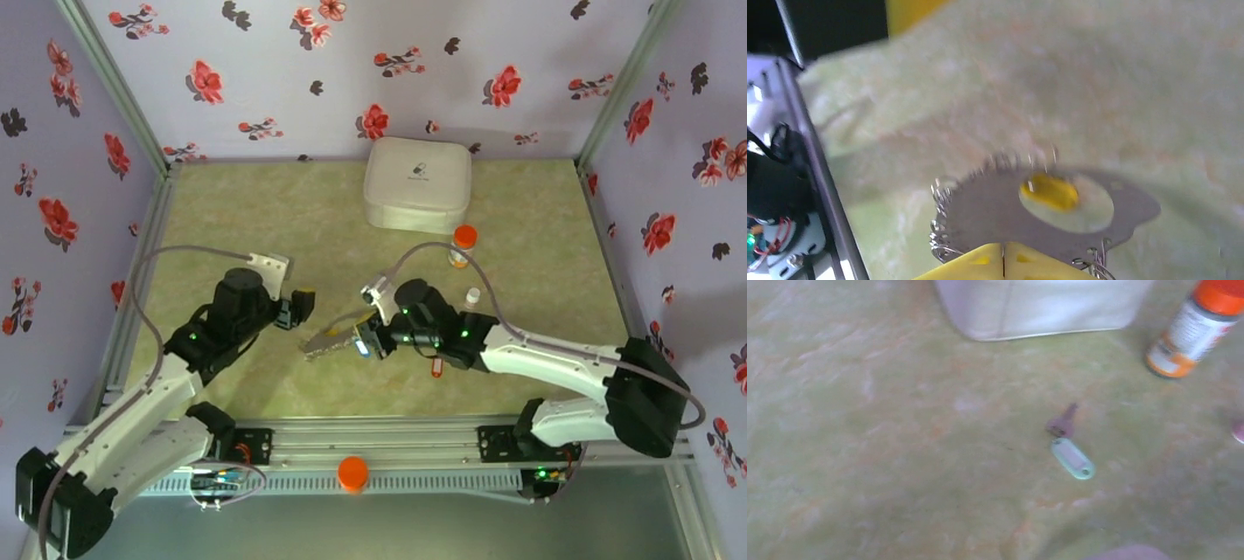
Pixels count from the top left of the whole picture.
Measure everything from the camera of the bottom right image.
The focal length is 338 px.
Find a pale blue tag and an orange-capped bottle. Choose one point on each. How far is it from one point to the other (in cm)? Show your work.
Pale blue tag: pixel (1072, 459), depth ~ 32.5 cm
Orange-capped bottle: pixel (1197, 321), depth ~ 34.1 cm
Offset in the image plane ~ 19.4 cm
Depth offset = 34.1 - 32.5 = 1.6 cm
Straight-line distance = sqrt(offset in the image plane**2 + depth offset**2) = sqrt(19.4**2 + 1.6**2) = 19.5 cm
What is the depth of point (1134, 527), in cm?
29.8
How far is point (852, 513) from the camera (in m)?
0.278
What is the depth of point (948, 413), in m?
0.342
